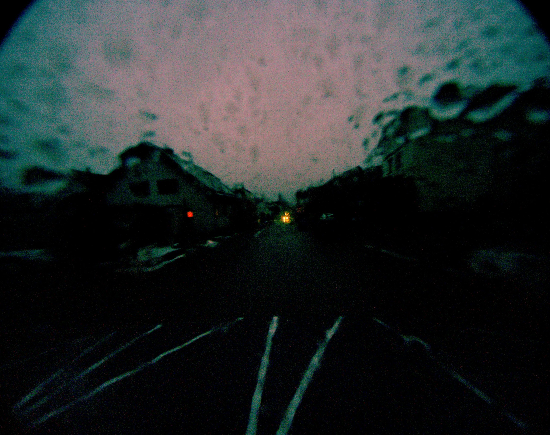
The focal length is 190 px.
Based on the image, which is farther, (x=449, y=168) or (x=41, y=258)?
(x=449, y=168)

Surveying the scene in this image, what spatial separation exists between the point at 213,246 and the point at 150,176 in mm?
11494

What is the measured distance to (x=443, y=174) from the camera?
37.9ft

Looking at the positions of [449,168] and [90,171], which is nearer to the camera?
[449,168]

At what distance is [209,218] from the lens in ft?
59.9

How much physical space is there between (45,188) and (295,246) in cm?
4357

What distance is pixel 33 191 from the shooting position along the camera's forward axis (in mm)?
30550

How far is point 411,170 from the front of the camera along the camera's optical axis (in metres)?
12.4

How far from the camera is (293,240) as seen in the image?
585 inches

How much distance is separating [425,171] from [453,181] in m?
1.54

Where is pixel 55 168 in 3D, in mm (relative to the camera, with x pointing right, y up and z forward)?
(-34538, 8020, 30244)

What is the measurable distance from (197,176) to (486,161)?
71.2ft

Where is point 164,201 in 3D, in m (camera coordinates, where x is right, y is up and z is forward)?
(-10.49, 1.69, 18.16)

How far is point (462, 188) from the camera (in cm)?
1120

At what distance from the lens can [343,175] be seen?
46.0 metres

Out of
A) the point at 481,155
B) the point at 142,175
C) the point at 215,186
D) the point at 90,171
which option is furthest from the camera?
the point at 90,171

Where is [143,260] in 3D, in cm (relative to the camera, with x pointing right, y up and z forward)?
(-425, -130, 617)

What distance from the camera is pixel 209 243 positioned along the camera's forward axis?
11900mm

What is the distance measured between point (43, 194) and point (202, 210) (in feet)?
110

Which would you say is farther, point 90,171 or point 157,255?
point 90,171

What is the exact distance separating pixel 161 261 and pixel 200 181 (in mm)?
12865

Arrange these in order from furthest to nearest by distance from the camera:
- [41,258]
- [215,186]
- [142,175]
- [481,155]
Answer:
[215,186]
[142,175]
[481,155]
[41,258]

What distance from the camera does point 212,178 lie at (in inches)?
1059
